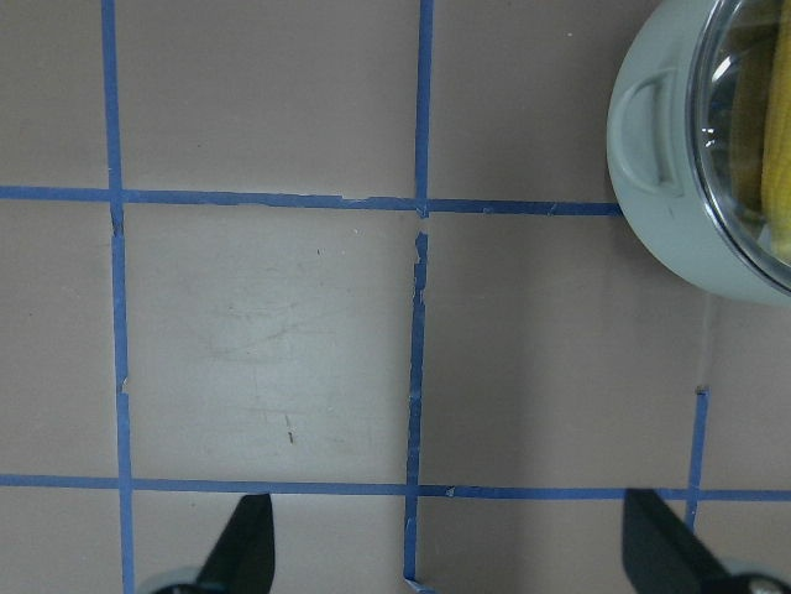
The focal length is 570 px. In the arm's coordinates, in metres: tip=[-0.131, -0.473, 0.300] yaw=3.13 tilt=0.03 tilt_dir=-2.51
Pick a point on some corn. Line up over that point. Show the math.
Corn: at (775, 176)
Going straight down, the gripper lands at: (408, 334)
Gap right in the image ≈ 0.241 m
Gap up in the image ≈ 0.112 m
Image right, in the arm's axes = (cos(yaw), sin(yaw)) = (cos(3.13), sin(3.13)) = (-1.000, 0.012)
Image up, in the arm's axes = (-sin(yaw), cos(yaw)) = (-0.012, -1.000)
Move = gap right * image right + gap up * image up = 0.241 * (-1.000, 0.012) + 0.112 * (-0.012, -1.000) = (-0.242, -0.109) m
New position = tip + move = (-0.131, -0.473) + (-0.242, -0.109) = (-0.373, -0.582) m
Distance to move = sqrt((-0.242)^2 + (-0.109)^2) = 0.265 m
Lined up before the move (within 0.02 m)? 0.265 >= 0.02, so no
